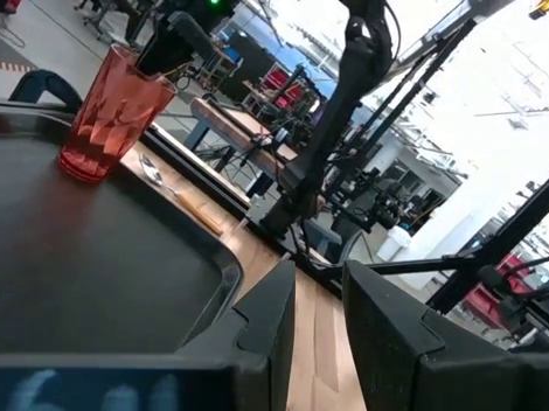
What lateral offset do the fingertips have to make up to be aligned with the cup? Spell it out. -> Eight inches left
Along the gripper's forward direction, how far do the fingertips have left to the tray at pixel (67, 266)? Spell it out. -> Eight inches
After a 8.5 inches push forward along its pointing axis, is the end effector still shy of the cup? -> Yes
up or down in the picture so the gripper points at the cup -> Up
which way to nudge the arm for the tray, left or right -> Left
